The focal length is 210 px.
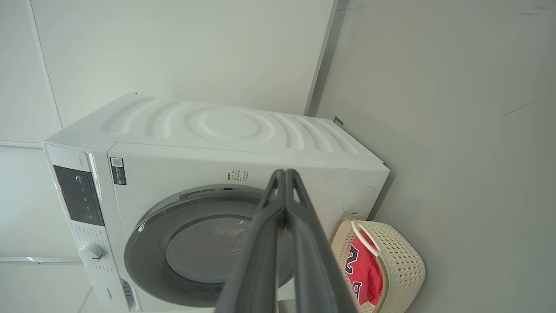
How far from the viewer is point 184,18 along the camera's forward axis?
71.1 cm

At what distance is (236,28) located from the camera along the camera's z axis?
0.741 metres

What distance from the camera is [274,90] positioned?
860 millimetres

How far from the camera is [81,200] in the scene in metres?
0.370

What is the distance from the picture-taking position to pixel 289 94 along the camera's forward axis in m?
0.879

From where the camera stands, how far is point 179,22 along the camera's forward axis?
2.345 ft
